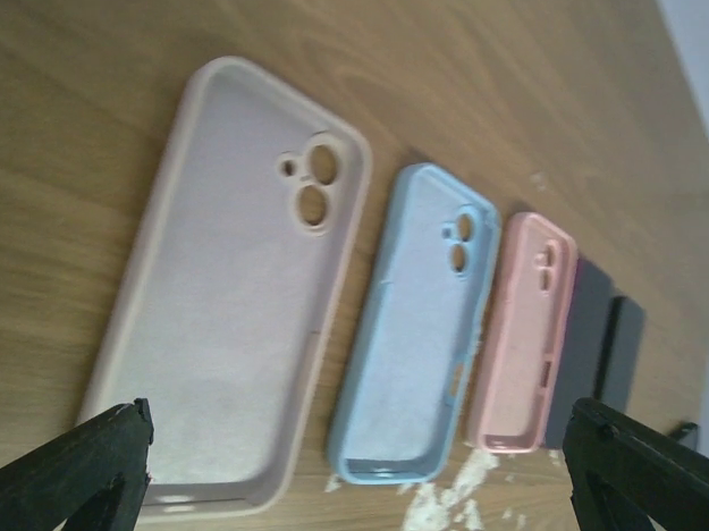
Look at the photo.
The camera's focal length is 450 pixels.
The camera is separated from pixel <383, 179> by 8.1 in.
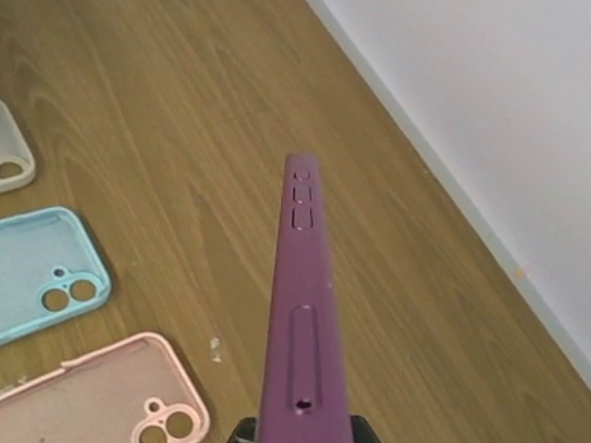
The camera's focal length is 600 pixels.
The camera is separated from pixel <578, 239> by 18.8 in.
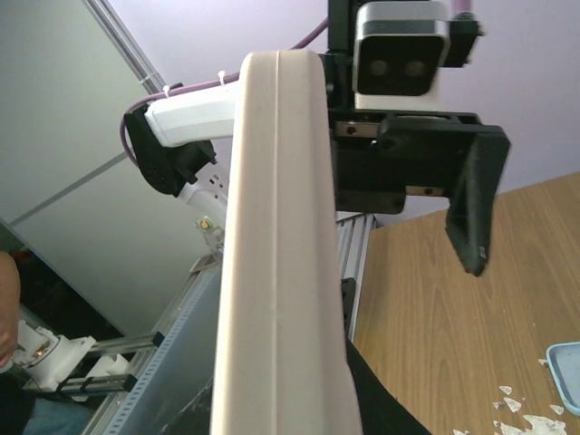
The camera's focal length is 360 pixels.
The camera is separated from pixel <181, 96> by 15.9 in.
